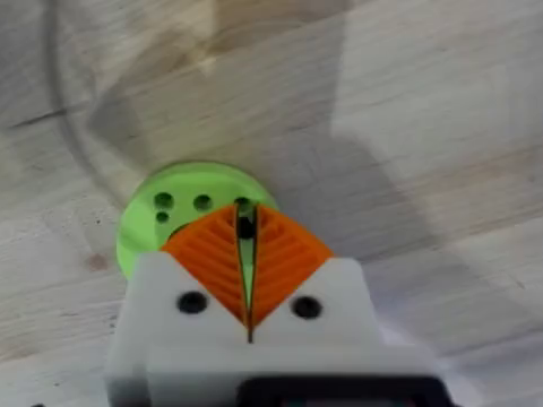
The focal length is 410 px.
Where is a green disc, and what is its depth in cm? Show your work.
Location: (183, 209)
Edges: (115, 237), (249, 174)
Size in the image = √((249 - 115)² + (237 - 174)²) = 148 px
Actual size ≈ 7.5 cm
Depth = focal length × actual size / size in the image = 410 × 7.5 / 148 = 20.8 cm
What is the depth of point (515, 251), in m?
0.241
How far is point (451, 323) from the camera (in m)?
0.263
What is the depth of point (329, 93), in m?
0.201
